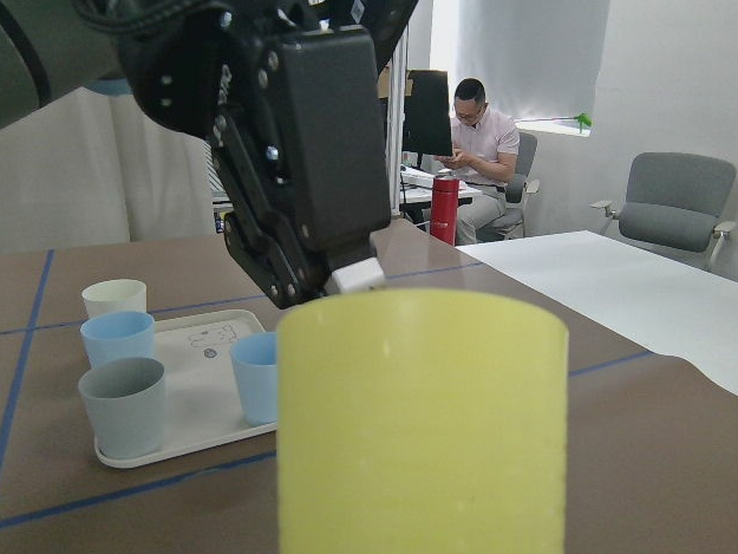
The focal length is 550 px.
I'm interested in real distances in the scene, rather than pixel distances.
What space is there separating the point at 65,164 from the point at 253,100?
5.461 ft

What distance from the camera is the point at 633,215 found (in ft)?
8.715

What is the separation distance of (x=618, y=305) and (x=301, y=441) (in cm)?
118.1

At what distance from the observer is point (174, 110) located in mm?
215

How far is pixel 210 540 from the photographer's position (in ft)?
1.479

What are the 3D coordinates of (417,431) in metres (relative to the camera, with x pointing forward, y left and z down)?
(0.128, -0.011, 0.036)

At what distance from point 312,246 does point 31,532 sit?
1.453 ft

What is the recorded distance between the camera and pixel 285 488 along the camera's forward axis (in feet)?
0.486

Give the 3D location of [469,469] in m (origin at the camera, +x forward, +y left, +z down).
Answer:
(0.129, -0.024, 0.045)

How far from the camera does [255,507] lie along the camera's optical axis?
486mm

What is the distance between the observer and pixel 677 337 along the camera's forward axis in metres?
1.043

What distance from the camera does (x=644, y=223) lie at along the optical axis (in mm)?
2615

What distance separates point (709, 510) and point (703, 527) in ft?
0.086

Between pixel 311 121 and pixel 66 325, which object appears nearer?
pixel 311 121

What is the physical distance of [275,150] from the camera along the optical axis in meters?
0.185

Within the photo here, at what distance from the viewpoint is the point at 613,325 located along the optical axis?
1087 millimetres

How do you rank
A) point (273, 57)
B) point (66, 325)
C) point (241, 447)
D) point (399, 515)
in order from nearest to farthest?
point (399, 515) → point (273, 57) → point (241, 447) → point (66, 325)

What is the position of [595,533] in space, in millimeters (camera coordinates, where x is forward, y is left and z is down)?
(465, -193, 219)

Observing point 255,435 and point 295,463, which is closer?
point 295,463

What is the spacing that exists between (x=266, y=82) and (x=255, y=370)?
428mm

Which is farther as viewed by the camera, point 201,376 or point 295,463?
point 201,376

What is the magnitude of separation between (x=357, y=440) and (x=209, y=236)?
1172 mm

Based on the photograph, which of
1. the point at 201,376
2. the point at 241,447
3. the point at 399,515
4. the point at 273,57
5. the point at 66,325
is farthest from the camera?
the point at 66,325
